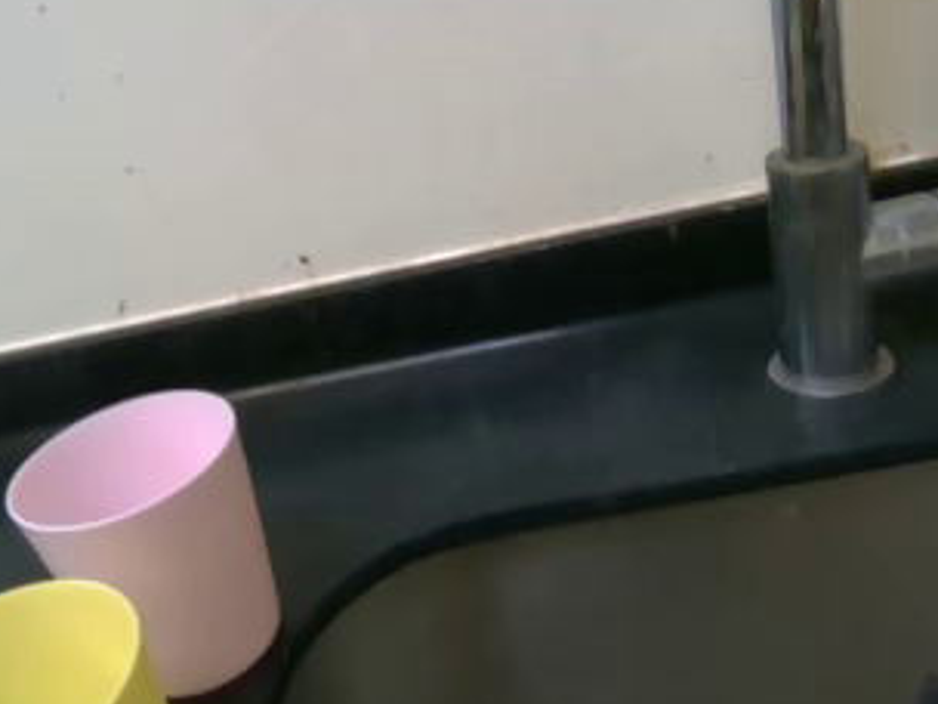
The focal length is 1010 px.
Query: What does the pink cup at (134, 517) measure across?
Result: about 6.4 centimeters
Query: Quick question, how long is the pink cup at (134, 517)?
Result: about 9.9 centimeters
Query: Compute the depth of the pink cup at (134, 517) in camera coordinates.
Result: about 29.2 centimeters
